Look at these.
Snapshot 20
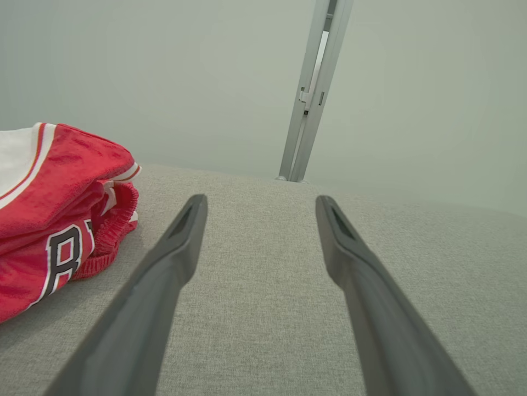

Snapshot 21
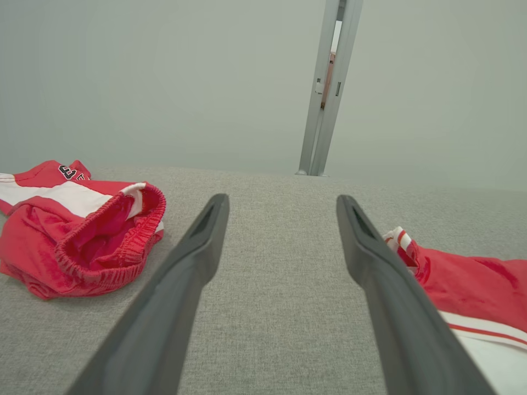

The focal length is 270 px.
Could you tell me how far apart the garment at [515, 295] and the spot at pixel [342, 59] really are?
24.0 in
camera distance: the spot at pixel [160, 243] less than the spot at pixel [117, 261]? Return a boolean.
false
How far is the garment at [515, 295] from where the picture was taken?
9.4 in
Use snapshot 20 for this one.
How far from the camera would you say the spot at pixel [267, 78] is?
27.2 in
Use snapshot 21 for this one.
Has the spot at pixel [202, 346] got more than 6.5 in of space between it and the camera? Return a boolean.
true
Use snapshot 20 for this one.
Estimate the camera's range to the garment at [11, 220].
6.7 in
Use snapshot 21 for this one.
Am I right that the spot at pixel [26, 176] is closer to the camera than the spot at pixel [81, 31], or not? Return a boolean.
true
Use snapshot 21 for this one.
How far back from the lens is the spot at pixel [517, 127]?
29.9 in
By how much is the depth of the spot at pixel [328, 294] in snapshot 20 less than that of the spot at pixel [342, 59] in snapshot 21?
15.0 in
